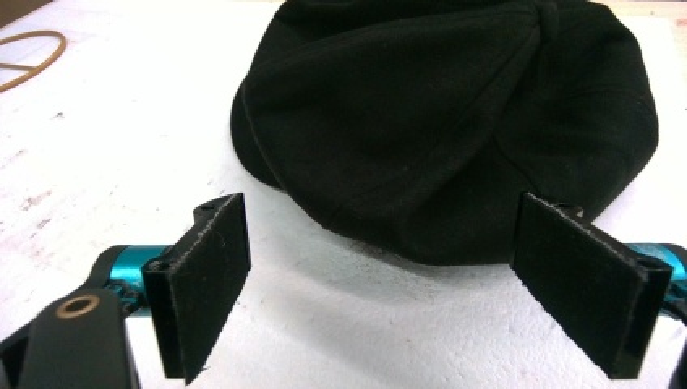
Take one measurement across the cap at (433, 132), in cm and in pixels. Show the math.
Actual size ≈ 24.6 cm
Endpoints: (232, 132), (658, 132)
Apparent size = 658 − 232 = 426 px
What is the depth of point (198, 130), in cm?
28.3
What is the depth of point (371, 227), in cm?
15.5
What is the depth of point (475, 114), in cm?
15.5
